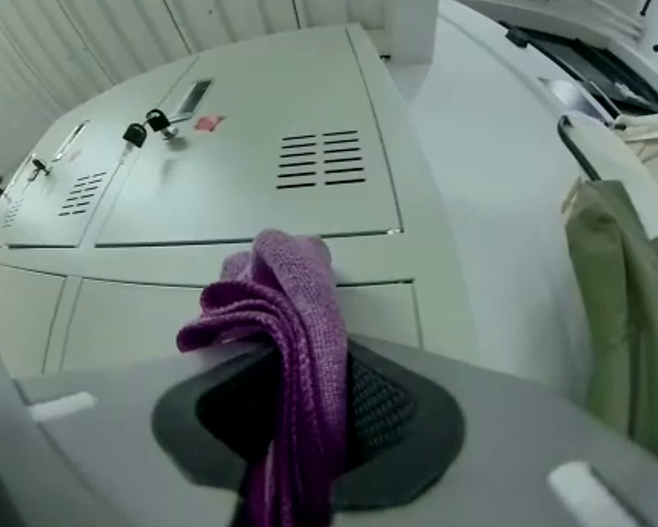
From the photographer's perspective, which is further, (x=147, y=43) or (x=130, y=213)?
(x=147, y=43)

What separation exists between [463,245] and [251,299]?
2.076ft

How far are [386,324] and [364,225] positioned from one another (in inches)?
2.45

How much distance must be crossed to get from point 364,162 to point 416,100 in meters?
0.991

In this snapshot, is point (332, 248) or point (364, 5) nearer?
point (332, 248)

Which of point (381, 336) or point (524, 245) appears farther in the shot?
point (524, 245)

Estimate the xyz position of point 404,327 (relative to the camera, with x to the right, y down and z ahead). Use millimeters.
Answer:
(41, 36, 126)

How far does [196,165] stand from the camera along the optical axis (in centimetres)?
18.3

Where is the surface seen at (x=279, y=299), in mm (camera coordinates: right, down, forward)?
(-20, 15, 94)

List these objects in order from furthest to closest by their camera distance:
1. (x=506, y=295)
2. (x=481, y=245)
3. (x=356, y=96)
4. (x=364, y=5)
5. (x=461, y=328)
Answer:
(x=364, y=5) → (x=481, y=245) → (x=506, y=295) → (x=356, y=96) → (x=461, y=328)

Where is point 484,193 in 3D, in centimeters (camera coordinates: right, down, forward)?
(49.5, -20.2, 63.8)

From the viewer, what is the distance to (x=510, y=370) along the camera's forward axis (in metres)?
0.461

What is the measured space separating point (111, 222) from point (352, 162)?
231mm

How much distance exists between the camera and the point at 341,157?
171 millimetres

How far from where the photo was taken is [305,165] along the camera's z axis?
171 millimetres

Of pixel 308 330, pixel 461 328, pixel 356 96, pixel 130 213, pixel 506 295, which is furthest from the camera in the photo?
pixel 506 295

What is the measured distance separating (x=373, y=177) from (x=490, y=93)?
1.262m

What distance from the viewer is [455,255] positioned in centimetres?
13.6

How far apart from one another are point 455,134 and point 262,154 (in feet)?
2.868

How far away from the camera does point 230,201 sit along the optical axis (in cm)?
16.5

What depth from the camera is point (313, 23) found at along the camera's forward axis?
2.989ft

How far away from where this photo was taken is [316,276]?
0.098m

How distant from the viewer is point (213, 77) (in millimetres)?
253
